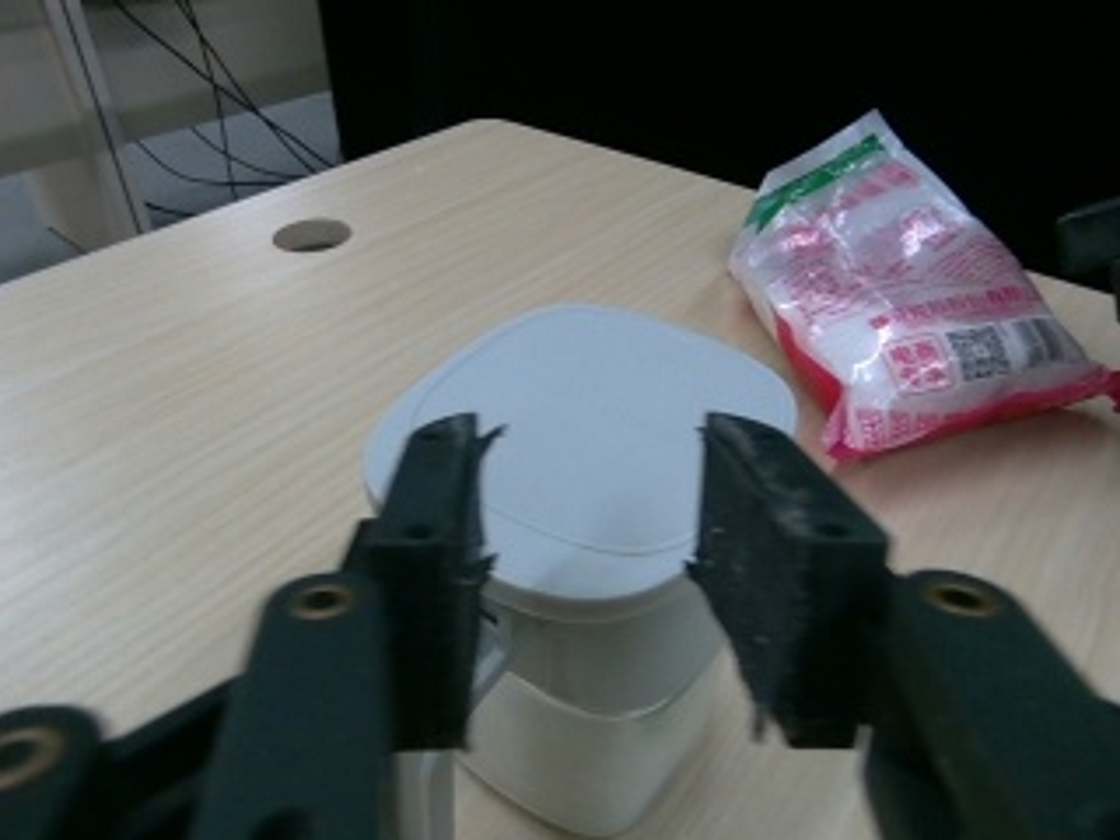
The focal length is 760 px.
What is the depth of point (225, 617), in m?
0.248
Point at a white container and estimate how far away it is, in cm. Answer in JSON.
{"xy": [600, 383], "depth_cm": 16.5}
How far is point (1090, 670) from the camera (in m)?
0.239
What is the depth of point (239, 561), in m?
0.267
